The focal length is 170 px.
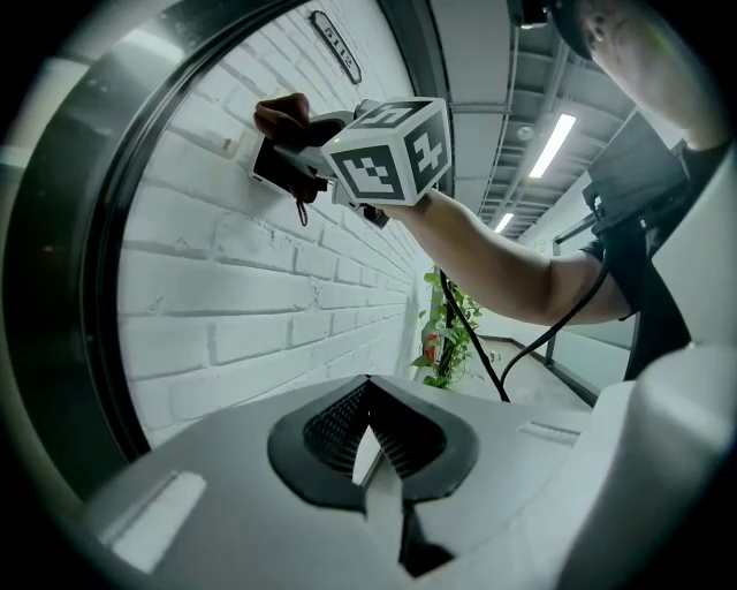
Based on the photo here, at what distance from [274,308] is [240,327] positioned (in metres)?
0.062

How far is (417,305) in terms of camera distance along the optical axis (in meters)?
1.559

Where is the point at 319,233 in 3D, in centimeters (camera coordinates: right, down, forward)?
(-9.7, -12.0, 32.6)

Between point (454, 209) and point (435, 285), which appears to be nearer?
point (454, 209)

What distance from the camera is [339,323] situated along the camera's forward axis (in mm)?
425

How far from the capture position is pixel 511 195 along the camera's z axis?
2.482 meters

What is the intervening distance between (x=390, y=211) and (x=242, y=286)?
21.2 centimetres

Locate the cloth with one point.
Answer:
(285, 114)

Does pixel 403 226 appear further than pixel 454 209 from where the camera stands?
Yes

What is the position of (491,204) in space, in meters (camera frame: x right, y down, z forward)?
(2.568, -1.879, 2.969)

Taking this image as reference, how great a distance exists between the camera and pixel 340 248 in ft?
1.300

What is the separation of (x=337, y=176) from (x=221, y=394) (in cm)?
29.1

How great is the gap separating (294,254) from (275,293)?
73 mm

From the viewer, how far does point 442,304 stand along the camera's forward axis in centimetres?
137.5

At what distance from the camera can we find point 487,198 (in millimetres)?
2800

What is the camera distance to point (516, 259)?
158 mm

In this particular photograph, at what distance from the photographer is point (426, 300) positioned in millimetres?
1956
